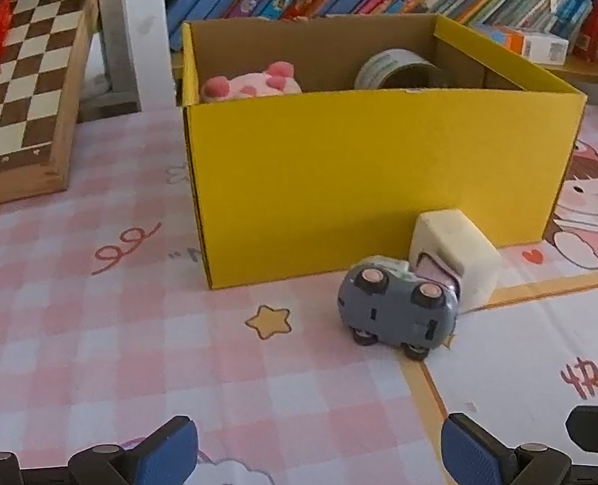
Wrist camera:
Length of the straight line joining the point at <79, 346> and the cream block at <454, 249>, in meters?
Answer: about 0.219 meters
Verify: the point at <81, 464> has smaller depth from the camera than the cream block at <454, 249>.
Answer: yes
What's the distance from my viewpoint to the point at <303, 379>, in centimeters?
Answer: about 24.2 centimeters
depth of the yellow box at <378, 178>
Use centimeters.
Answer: about 26.9 centimeters
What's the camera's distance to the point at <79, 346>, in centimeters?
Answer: about 25.9 centimeters
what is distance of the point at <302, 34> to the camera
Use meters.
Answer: about 0.412 meters
